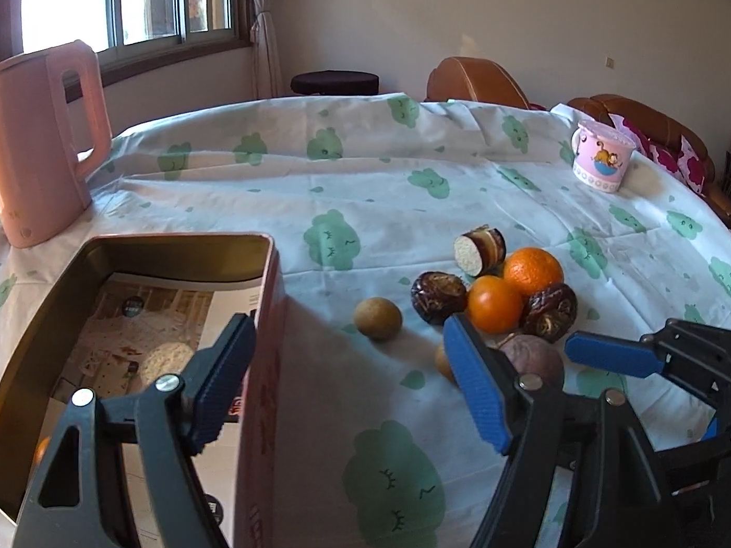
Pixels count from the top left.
**Question:** Would the small brown fruit at x=379, y=320 need a longer hook than the pink cartoon cup to pull it in to the camera?
**Answer:** No

**Question:** If a text caption were centered exactly between the small brown fruit at x=379, y=320 and the pink cartoon cup, on which side of the caption would the pink cartoon cup be: right or left?
**Answer:** Right

**Question:** If the pink cartoon cup is dragged toward the small brown fruit at x=379, y=320, which side of the pink cartoon cup leads, left or right?
**Answer:** Left

**Question:** If two balls were rolled at equal speed straight from the camera, one to the pink cartoon cup and one to the small brown fruit at x=379, y=320, which object would be hit first, the small brown fruit at x=379, y=320 or the pink cartoon cup?
**Answer:** The small brown fruit

